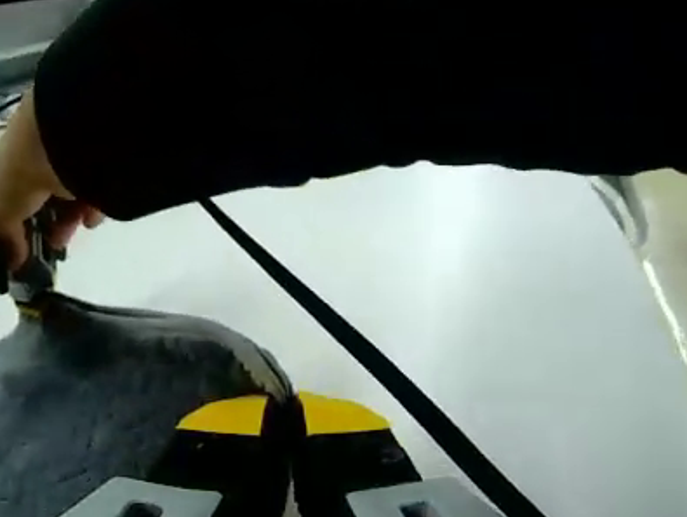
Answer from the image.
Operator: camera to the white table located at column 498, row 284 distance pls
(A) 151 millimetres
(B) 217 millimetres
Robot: B
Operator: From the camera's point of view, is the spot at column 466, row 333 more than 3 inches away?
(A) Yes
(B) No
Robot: A
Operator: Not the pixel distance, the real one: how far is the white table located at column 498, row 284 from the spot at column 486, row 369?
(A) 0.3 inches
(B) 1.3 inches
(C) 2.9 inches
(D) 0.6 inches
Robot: C
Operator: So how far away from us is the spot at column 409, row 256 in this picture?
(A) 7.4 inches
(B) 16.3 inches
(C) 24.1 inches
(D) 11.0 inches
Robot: D
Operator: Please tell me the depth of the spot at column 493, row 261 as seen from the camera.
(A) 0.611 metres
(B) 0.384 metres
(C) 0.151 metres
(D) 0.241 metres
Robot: D
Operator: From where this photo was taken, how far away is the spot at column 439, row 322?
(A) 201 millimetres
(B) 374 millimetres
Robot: A
